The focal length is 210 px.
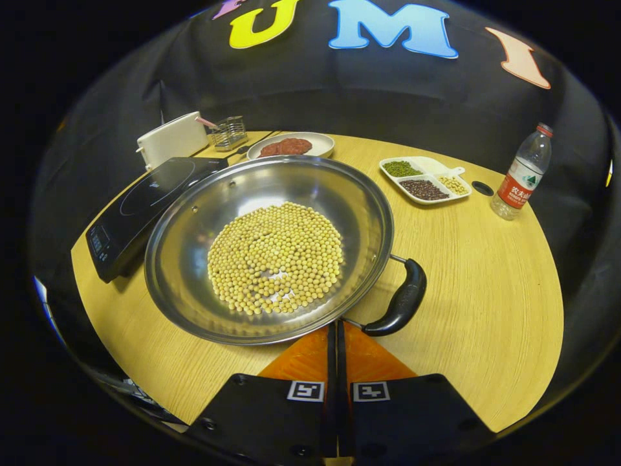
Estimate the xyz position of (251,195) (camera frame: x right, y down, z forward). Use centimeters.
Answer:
(-8.7, -6.2, 29.2)

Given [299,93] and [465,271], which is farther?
[299,93]

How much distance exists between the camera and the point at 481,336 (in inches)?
5.49

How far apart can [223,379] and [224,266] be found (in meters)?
0.15

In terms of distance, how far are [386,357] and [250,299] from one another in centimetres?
15.2

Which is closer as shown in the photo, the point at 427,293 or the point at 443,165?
the point at 427,293

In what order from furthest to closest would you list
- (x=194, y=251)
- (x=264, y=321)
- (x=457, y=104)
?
(x=457, y=104) > (x=194, y=251) > (x=264, y=321)

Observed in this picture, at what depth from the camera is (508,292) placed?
165 millimetres

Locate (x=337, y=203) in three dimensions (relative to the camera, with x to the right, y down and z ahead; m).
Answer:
(0.033, -0.042, 0.255)

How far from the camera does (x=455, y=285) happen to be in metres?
0.19

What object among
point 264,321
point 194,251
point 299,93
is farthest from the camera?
point 299,93

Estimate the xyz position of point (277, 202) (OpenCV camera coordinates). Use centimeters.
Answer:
(-4.7, -4.8, 29.2)

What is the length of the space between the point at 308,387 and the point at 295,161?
284mm

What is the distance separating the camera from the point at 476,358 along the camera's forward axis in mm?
123

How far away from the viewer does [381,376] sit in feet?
0.24

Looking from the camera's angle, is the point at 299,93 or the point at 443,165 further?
the point at 299,93

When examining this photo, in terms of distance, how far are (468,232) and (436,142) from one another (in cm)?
37.2

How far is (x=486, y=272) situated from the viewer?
0.20 meters

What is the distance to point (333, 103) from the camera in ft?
1.69

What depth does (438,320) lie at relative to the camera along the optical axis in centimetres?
17.0

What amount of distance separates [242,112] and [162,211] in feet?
2.05

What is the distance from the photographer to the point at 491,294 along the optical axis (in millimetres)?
172

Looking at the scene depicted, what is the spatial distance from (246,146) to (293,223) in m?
0.38
